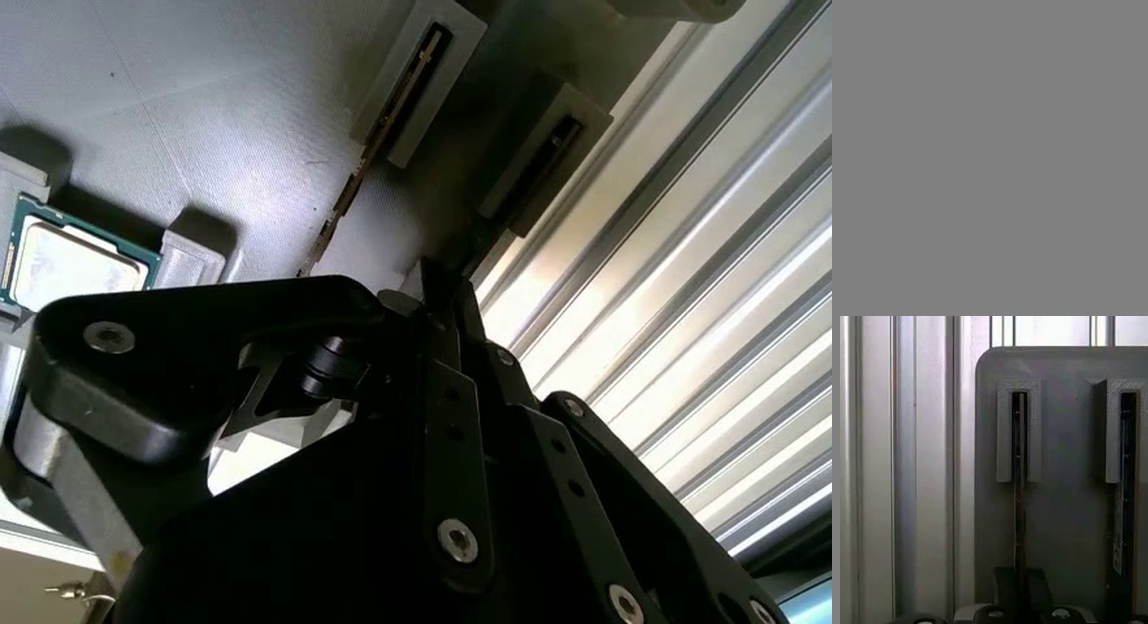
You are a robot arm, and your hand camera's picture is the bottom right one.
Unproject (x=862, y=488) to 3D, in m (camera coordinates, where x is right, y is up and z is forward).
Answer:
(-0.053, -0.007, 0.177)

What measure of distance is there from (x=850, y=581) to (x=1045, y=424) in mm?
101

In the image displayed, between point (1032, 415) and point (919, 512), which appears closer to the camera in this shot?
point (1032, 415)

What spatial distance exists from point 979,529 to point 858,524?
5.0cm

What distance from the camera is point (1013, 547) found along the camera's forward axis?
0.17 metres

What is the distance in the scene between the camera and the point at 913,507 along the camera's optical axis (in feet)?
0.58

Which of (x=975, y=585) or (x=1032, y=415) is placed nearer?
(x=1032, y=415)

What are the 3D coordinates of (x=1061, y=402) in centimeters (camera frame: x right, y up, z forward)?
(2.6, 2.6, 16.4)

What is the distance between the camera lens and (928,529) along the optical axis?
177 millimetres

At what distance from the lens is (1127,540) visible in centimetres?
15.1

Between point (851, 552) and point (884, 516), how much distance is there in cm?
2.1

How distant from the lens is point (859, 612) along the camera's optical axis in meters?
0.18

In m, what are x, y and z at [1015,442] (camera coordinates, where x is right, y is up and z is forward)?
(0.008, 0.010, 0.153)

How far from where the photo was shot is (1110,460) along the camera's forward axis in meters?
0.15

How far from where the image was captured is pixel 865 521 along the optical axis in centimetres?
17.8

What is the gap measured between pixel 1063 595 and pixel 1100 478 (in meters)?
0.05

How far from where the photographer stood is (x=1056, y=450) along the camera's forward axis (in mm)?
166

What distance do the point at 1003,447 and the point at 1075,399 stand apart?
0.116 feet

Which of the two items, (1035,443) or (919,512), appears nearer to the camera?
(1035,443)

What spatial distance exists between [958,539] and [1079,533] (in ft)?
0.16

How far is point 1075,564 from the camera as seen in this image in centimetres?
17.0
